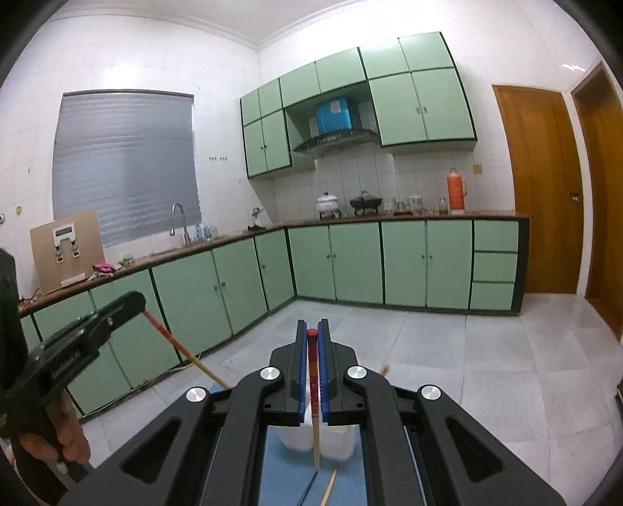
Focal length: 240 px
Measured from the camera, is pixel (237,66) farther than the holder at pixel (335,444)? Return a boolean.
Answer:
True
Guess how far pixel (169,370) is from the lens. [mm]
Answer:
1339mm
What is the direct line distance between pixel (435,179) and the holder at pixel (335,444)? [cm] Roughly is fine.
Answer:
226cm
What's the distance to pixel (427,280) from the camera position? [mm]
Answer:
1723mm
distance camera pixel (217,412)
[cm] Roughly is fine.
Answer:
6cm
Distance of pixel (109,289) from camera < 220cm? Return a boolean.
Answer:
True
